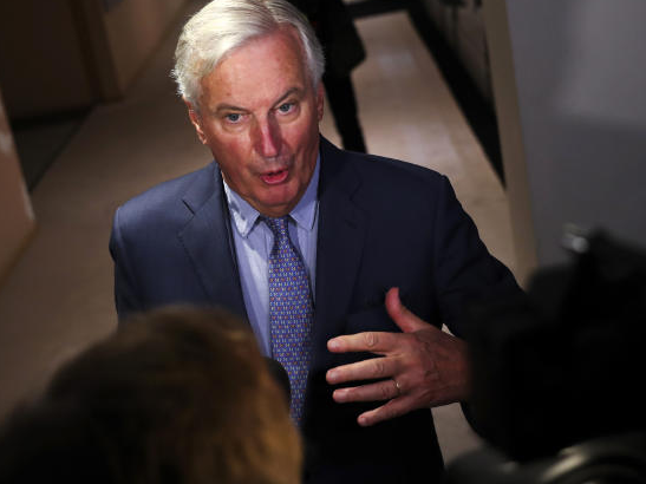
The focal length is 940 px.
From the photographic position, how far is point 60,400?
1.98ft

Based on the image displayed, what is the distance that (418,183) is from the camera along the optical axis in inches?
64.9

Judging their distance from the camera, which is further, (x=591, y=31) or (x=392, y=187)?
(x=591, y=31)

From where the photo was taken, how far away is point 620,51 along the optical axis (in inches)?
83.3

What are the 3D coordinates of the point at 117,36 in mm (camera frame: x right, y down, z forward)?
(-1887, -1891, 8528)

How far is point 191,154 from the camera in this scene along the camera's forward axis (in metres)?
6.41

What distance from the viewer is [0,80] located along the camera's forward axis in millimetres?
8139

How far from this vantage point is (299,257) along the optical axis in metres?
1.61

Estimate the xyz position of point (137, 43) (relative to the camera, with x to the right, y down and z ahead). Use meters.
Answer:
(-1.88, -2.02, 9.42)

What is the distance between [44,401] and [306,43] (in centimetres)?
110

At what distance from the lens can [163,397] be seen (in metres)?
0.60

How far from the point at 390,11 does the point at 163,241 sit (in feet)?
30.6

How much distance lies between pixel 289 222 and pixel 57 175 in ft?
16.9

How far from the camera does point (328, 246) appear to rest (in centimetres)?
159

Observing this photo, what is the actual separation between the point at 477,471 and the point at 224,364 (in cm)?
22

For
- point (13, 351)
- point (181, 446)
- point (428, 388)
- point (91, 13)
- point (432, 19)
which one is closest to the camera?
point (181, 446)

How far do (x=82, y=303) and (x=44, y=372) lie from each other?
72cm

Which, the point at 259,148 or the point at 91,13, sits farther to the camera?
the point at 91,13

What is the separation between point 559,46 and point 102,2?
21.7 ft

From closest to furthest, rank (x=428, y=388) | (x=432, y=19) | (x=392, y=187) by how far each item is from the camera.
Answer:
(x=428, y=388), (x=392, y=187), (x=432, y=19)

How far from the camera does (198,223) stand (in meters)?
1.63

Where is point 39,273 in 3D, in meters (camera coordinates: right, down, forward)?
(-1.46, 0.16, 4.83)

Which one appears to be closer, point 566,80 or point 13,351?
point 566,80
